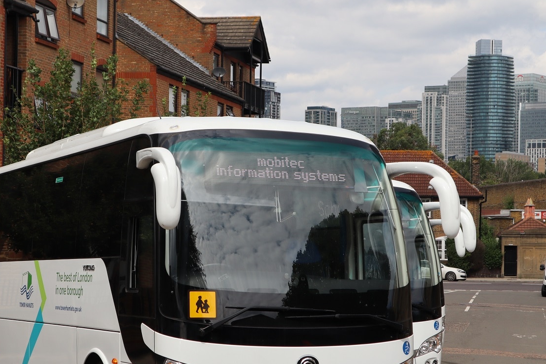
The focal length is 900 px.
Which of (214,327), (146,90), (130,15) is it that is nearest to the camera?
(214,327)

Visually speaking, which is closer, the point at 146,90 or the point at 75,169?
the point at 75,169

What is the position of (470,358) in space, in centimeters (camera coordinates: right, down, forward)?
(467, 418, 2136)

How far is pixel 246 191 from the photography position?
8095 mm

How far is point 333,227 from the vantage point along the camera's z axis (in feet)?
26.9

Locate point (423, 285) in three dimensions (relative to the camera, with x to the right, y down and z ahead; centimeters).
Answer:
(233, 161, 1400)

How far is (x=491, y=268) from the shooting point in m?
79.7

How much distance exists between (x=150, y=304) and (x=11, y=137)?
13600 mm

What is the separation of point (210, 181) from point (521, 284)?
63953mm

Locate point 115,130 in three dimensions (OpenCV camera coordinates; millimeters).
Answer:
(-1703, -561, 9734)

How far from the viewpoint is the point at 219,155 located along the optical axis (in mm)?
8193

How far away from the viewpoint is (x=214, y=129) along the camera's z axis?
327 inches

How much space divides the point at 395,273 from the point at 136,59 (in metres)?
30.1

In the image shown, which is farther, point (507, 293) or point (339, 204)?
point (507, 293)

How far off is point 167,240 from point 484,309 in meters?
34.4

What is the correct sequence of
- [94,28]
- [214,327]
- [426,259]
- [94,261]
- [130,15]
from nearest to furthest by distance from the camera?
[214,327]
[94,261]
[426,259]
[94,28]
[130,15]

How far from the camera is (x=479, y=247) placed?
7819 centimetres

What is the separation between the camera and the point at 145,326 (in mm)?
7968

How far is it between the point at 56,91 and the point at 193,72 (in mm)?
22579

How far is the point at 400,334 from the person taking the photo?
8419 millimetres

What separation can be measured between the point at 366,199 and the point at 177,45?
131ft

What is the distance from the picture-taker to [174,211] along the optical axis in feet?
23.4
